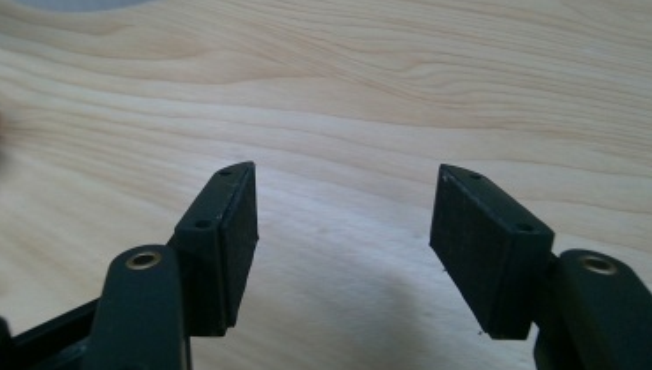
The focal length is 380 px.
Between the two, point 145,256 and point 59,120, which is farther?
point 59,120

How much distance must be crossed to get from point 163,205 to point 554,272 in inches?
4.93

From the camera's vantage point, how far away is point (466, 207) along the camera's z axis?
8.7cm

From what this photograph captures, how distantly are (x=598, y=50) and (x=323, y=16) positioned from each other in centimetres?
13.4

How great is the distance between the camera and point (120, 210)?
14.1 centimetres

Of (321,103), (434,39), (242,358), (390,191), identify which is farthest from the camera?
(434,39)

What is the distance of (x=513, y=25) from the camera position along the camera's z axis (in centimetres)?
19.3

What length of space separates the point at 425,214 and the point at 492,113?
5.9cm

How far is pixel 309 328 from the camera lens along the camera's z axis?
120 mm

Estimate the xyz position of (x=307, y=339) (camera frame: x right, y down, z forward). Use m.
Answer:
(-0.006, 0.047, 0.118)

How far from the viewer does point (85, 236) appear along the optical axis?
0.136 meters

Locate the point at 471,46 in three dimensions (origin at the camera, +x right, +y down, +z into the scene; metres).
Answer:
(0.070, -0.067, 0.185)

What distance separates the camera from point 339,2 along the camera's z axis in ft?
0.668

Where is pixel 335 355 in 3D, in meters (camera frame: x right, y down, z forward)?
(0.003, 0.051, 0.116)

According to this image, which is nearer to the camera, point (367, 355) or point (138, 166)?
point (367, 355)

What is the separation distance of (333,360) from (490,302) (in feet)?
0.187

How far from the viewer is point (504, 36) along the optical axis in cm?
18.9

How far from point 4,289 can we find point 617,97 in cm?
25.0

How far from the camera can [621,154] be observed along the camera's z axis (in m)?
0.153

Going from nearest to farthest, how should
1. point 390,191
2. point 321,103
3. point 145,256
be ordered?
point 145,256 → point 390,191 → point 321,103

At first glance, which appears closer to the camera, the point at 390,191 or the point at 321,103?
the point at 390,191

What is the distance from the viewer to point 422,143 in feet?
0.510

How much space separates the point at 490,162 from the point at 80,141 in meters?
0.169
